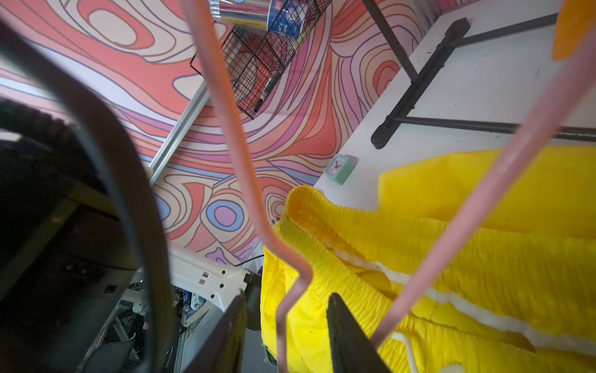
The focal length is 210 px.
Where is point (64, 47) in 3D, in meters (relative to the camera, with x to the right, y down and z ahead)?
(-0.459, -0.266, 0.427)

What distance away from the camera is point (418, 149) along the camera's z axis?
0.404 meters

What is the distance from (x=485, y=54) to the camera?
39.6 cm

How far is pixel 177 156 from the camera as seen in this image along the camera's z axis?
1.829 feet

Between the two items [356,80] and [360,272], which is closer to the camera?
[360,272]

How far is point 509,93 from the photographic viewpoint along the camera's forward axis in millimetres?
328

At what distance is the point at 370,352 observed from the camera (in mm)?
63

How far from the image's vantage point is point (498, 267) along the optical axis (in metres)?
0.132

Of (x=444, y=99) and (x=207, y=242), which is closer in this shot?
(x=444, y=99)

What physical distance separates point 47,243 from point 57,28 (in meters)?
0.592

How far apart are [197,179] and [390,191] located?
0.514 m

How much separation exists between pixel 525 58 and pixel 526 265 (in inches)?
15.74

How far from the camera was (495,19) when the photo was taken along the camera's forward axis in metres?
0.420

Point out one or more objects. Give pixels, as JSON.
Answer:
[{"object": "pink hanger", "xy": [232, 112]}]

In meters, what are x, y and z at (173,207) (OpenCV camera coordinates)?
(-0.328, 0.056, 0.600)

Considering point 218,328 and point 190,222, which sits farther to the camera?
point 190,222

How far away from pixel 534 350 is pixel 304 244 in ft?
0.517

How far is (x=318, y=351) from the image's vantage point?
0.194 meters
